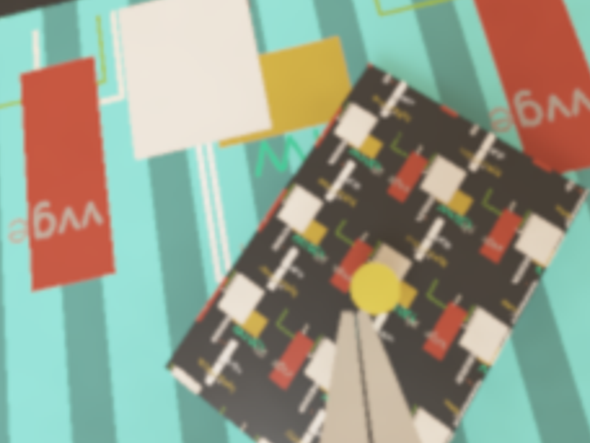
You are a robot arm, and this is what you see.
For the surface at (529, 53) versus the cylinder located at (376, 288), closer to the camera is the cylinder located at (376, 288).
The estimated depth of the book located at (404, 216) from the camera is 25.7 cm.
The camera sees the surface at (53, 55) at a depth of 31.4 cm.
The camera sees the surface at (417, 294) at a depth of 25.4 cm.
